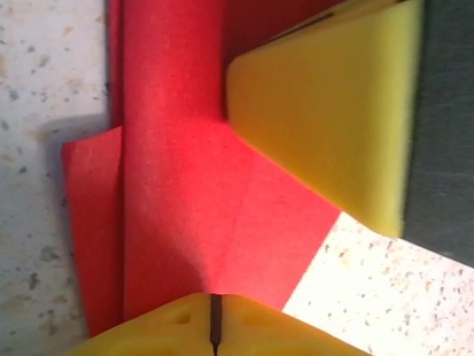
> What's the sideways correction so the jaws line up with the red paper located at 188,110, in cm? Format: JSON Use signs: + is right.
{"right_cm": -0.6}
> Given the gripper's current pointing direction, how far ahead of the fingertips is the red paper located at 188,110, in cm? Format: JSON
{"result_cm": 1.1}
